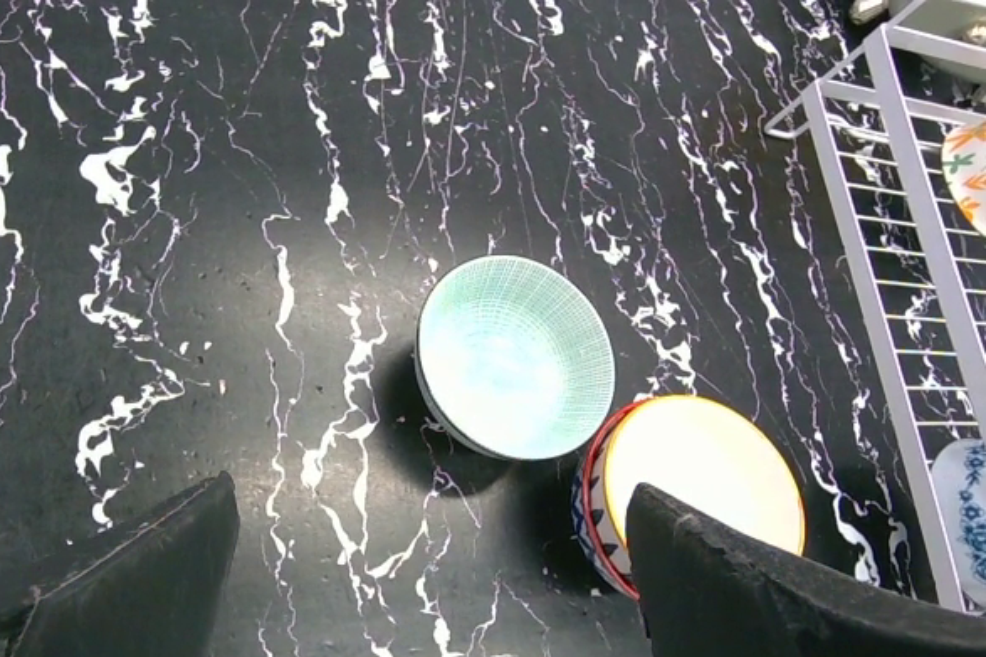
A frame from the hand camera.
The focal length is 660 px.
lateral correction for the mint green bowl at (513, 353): right
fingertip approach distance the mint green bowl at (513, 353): 18.1 centimeters
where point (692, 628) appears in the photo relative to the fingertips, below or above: below
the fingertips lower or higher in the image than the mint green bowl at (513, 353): lower
